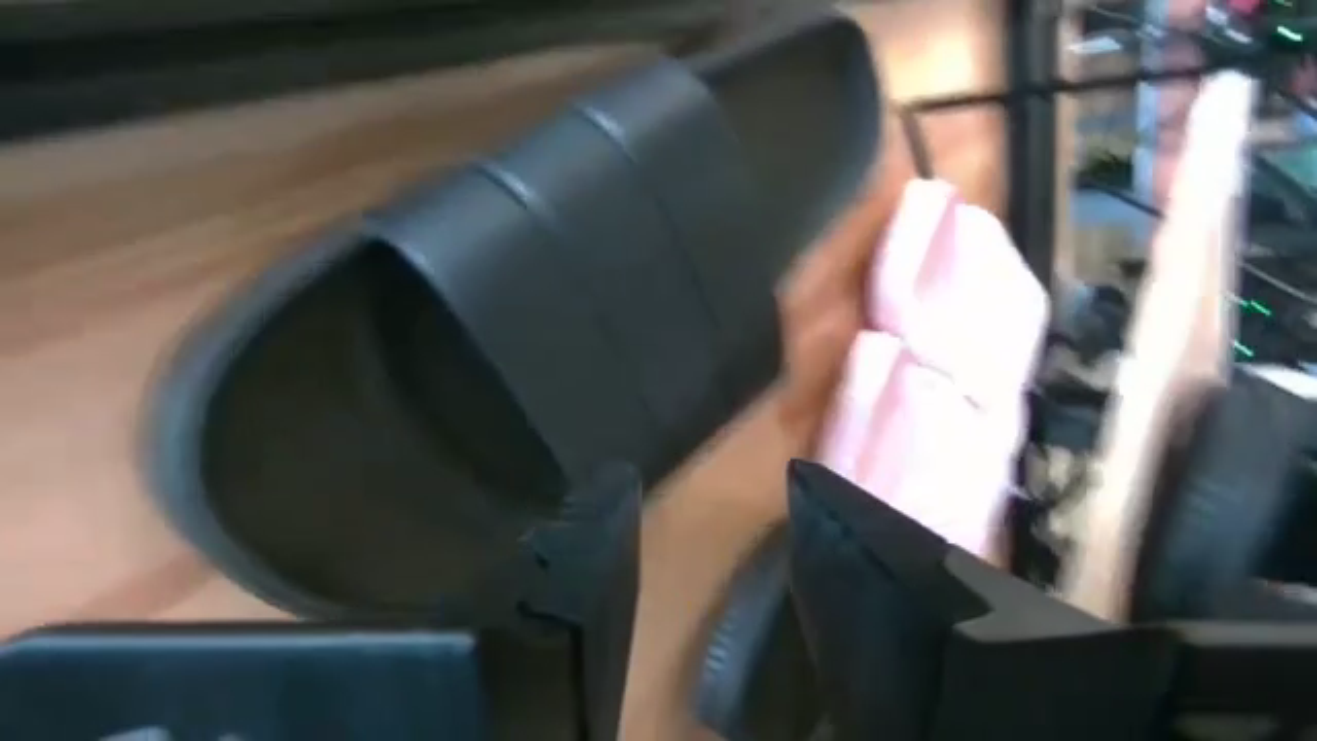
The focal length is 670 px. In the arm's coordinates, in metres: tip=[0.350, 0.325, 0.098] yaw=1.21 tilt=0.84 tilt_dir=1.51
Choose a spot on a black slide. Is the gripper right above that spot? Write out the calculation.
Black slide: pixel (509, 338)
Going straight down, the gripper lands at: (450, 420)
Error right in the image ≈ 0.001 m
Error up in the image ≈ 0.023 m
Image right, in the arm's axes = (cos(yaw), sin(yaw)) = (cos(1.21), sin(1.21)) = (0.353, 0.936)
Image up, in the arm's axes = (-sin(yaw), cos(yaw)) = (-0.936, 0.353)
Move = error right · image right + error up · image up = 0.001 · (0.353, 0.936) + 0.023 · (-0.936, 0.353) = (-0.021, 0.009) m
Target = tip + move = (0.350, 0.325) + (-0.021, 0.009) = (0.329, 0.334) m
Length of the move = √((-0.021)² + 0.009²) = 0.023 m
Lined up (within 0.02 m)? 0.023 ≥ 0.02, so no
